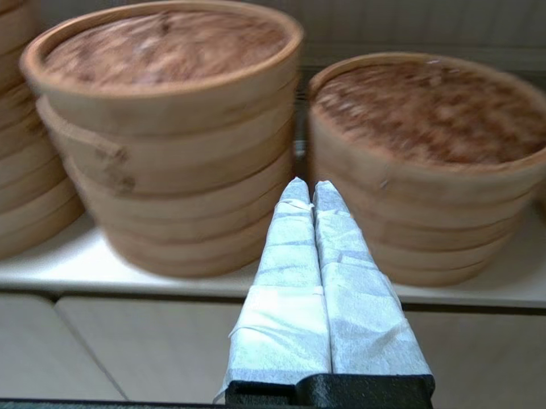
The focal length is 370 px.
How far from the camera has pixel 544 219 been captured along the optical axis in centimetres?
48.5

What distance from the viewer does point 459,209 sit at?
1.119ft

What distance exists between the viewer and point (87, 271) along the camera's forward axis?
45.7cm

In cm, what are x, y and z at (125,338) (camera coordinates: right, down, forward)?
(-21.4, 19.5, 53.6)

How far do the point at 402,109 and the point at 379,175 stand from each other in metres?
0.097

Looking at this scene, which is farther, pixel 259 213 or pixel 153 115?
pixel 259 213

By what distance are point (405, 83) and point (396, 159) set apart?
0.152 meters

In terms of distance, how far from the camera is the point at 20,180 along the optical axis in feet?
1.427

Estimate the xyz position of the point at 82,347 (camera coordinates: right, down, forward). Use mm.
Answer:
(-292, 220, 565)

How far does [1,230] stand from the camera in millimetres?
453

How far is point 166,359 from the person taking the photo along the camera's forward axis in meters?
0.578

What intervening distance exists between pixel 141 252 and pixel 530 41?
0.930 m

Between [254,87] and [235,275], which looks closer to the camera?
[254,87]

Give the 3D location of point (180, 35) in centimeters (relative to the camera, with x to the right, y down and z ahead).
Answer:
(-10.2, -18.6, 40.9)

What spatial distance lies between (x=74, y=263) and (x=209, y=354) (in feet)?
0.766

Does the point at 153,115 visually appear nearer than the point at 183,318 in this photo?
Yes

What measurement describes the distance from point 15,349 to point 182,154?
50.5cm

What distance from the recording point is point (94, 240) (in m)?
0.489

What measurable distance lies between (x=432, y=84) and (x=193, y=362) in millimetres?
518

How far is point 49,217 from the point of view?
48.2 cm

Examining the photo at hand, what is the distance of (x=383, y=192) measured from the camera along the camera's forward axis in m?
0.350
